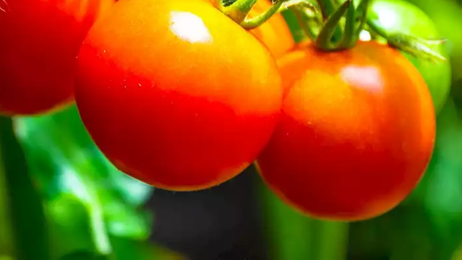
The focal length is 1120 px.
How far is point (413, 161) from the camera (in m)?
0.34
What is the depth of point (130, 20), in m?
0.31
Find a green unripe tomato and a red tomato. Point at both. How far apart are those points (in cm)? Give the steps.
Green unripe tomato: pixel (418, 28), depth ~ 37.3 cm
Red tomato: pixel (175, 90), depth ~ 30.7 cm
Gap across the image ~ 8.2 cm
Depth gap = 37.3 - 30.7 = 6.6 cm
Total distance = sqrt(gap across the image**2 + depth gap**2) = sqrt(8.2**2 + 6.6**2) = 10.5 cm
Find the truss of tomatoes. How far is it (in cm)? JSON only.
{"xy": [202, 85], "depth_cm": 30.7}
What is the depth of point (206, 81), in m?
0.31
